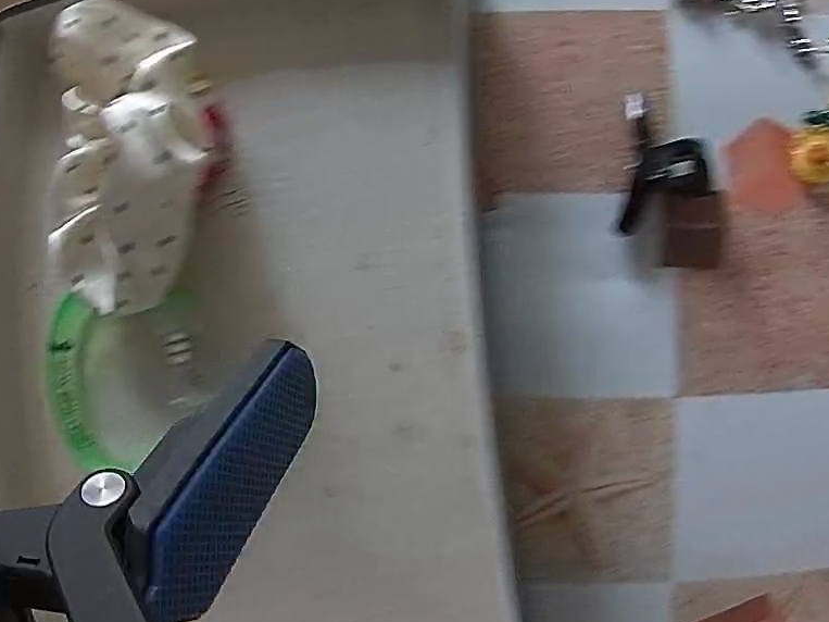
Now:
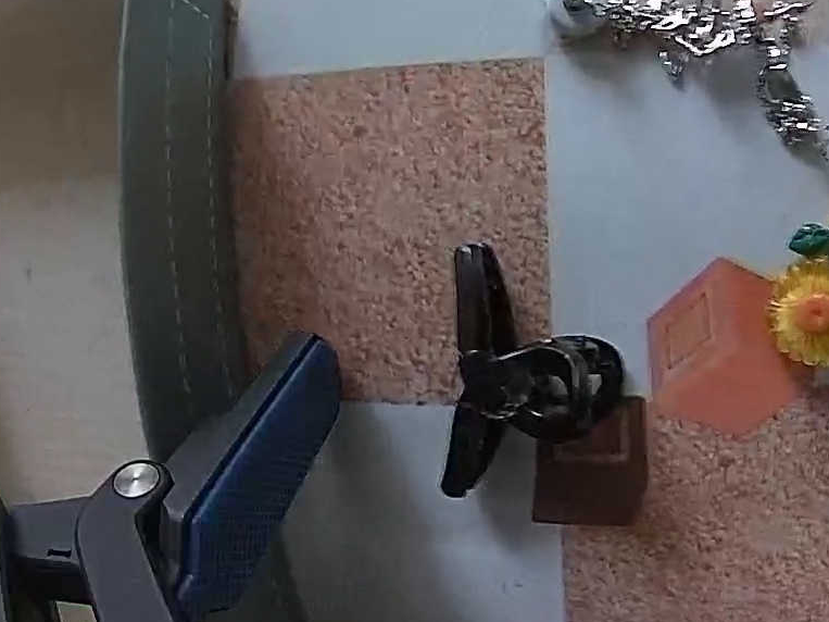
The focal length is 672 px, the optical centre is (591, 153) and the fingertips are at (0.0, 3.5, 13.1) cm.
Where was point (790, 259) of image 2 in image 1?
[804, 125]
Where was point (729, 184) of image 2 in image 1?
[767, 81]
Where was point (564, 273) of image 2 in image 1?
[679, 120]
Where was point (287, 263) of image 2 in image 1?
[514, 113]
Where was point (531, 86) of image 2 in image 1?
[661, 24]
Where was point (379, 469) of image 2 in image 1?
[561, 235]
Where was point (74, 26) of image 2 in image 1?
out of view
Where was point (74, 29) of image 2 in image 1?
out of view
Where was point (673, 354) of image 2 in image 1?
[737, 167]
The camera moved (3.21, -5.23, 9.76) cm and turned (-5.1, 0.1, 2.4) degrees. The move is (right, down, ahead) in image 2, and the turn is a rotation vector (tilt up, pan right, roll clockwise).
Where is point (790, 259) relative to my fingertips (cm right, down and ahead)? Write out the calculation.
Match in image 1: (804, 125)
Lens distortion: small
With the camera's turn undone = (804, 125) rotated by (5.1, -0.1, -2.4) degrees = (802, 56)
Disparity in y = 56 - 259 = -203 px
Pixels from centre = 56 - 153 = -97 px
Depth = (focal length * move down - pixels from centre * move ahead) / disparity = (672 * (-5.23) - (-97) * 9.76) / (-203) = (-3514.56 - (-946.72)) / (-203) = -2567.84 / (-203) = 12.6 cm
Right of the camera ~ 3.9 cm
Down from the camera ~ 2.1 cm
Offset = (right, down, depth) - fingertips = (3.9, 2.1, 12.6) - (0.0, 3.5, 13.1) = (3.9, -1.4, -0.5) cm
Would closing now pinch that exact spot? maybe
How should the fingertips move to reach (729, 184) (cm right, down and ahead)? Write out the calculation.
Match in image 1: (767, 81)
Lens distortion: small
With the camera's turn undone = (767, 81) rotated by (5.1, -0.1, -2.4) degrees = (764, 12)
Disparity in y = 12 - 184 = -172 px
Pixels from centre = 12 - 153 = -141 px
Depth = (focal length * move down - pixels from centre * move ahead) / disparity = (672 * (-5.23) - (-141) * 9.76) / (-172) = (-3514.56 - (-1376.16)) / (-172) = -2138.4 / (-172) = 12.4 cm
Right of the camera = (x - centre x) * depth / focal length = (729 - 591) * 12.4 / 672 = 2.5 cm
Down from the camera = (y - centre y) * depth / focal length = (184 - 153) * 12.4 / 672 = 0.6 cm
Offset = (right, down, depth) - fingertips = (2.5, 0.6, 12.4) - (0.0, 3.5, 13.1) = (2.5, -2.9, -0.7) cm
Would closing now pinch that exact spot? no
